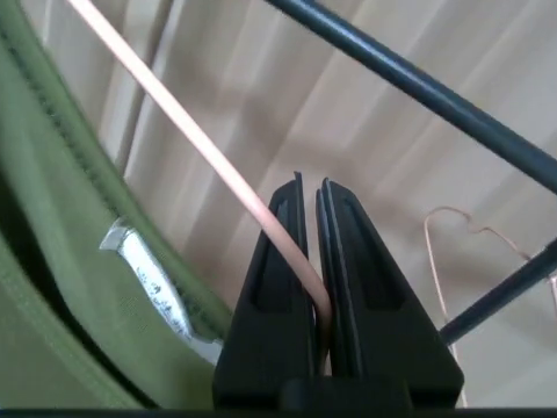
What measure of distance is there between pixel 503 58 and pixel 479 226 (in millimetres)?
269

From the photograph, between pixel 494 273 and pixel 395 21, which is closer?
pixel 395 21

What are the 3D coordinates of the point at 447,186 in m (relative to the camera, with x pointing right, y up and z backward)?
(0.261, 0.035, -0.581)

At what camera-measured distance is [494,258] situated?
0.64m

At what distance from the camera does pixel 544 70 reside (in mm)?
446

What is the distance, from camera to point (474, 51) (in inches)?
18.02

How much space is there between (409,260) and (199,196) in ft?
1.39

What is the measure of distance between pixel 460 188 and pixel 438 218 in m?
0.07

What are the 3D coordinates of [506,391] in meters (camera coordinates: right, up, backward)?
(0.510, -0.409, -0.833)

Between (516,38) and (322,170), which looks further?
(322,170)

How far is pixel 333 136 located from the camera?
1.901ft

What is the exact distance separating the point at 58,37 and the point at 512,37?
68.4 centimetres

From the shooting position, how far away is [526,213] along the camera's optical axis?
22.63 inches

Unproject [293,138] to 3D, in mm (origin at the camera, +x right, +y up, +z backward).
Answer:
(23, 111, -602)

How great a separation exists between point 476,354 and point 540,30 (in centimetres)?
63.9

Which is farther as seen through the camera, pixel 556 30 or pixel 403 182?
pixel 403 182

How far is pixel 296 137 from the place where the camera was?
1.968ft

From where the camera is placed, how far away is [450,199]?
1.945ft

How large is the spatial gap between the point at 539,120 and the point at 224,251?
1.951ft

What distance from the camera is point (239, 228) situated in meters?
0.77

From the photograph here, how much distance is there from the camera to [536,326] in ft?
2.30
